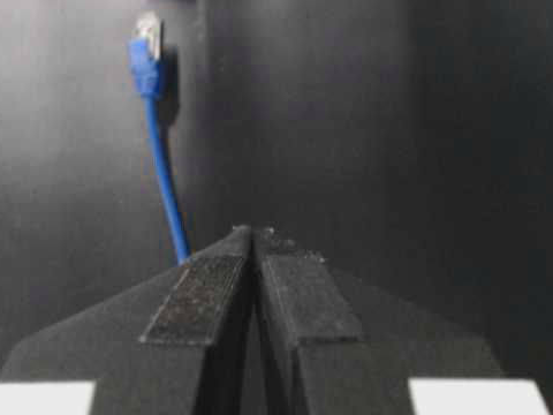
the plug at (149, 57) / the spot at pixel (141, 231) distance - 7 cm
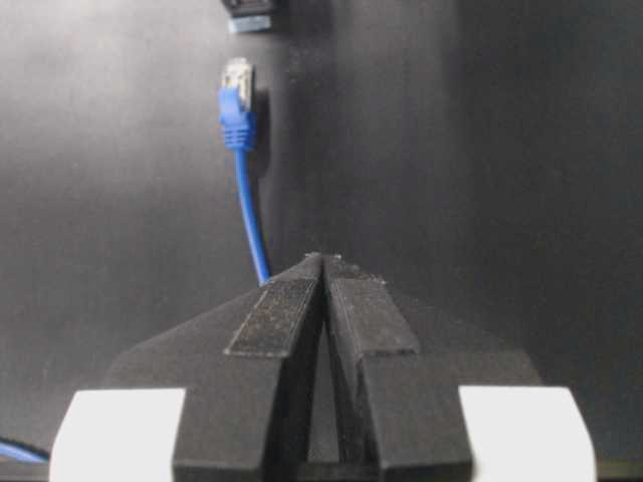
the spot at pixel (639, 327) / the spot at pixel (481, 141) distance - 10 cm
